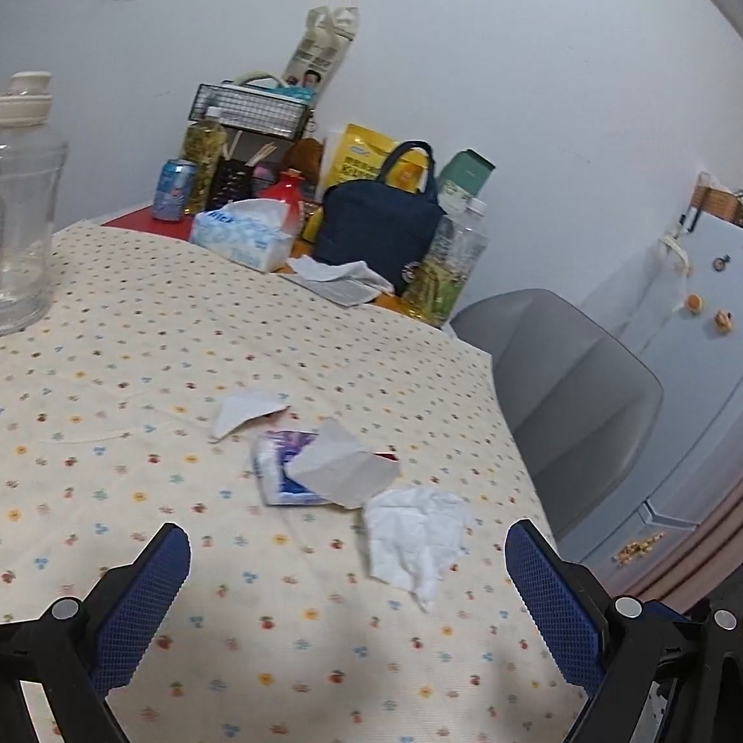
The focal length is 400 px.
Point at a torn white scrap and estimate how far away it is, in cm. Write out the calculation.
Position in the image: (244, 411)
Edge pixels: (211, 424), (273, 395)
Apparent size = sqrt((273 - 211)^2 + (424 - 395)^2) = 68 px
Physical size ≈ 5.2 cm
Depth = focal length * physical size / apparent size = 400 * 5.2 / 68 = 30.6 cm
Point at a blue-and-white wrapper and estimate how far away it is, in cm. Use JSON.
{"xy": [287, 468], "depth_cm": 24.5}
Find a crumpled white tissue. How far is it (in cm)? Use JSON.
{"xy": [414, 536], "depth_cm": 23.6}
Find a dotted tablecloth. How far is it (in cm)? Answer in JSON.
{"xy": [22, 454], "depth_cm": 18.6}
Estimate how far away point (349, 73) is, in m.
0.701
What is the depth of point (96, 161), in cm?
77.1
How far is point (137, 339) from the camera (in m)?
0.318
